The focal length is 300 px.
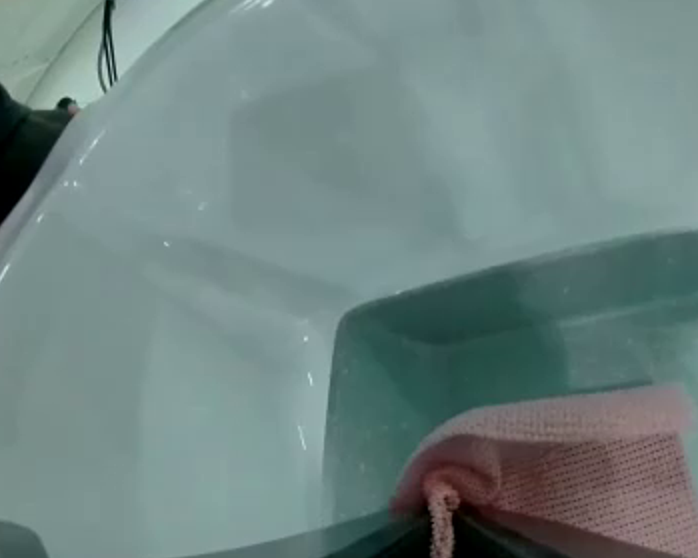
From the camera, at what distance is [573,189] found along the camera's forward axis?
0.428ft

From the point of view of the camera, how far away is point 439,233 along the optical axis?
0.156 m

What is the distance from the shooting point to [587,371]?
9.1cm

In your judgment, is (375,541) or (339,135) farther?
(339,135)

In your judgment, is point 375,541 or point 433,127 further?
point 433,127

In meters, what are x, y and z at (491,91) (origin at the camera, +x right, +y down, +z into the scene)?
(0.057, -0.088, 0.122)

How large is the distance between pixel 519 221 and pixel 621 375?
9.3 centimetres

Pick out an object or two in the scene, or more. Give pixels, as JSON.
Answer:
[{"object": "pink mesh scrubber", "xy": [601, 461]}]

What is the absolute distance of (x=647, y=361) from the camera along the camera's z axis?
77 millimetres

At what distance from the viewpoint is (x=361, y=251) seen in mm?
167

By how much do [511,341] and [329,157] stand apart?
4.63 inches

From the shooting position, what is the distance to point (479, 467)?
8.1cm

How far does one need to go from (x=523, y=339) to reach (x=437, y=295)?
0.044 metres

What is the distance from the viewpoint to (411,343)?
137 millimetres

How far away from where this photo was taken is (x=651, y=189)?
4.45 inches

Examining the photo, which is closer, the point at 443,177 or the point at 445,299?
the point at 445,299

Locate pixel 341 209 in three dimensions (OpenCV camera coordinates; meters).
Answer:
(-0.004, -0.035, 0.158)

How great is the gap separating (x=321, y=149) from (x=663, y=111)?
0.585 ft
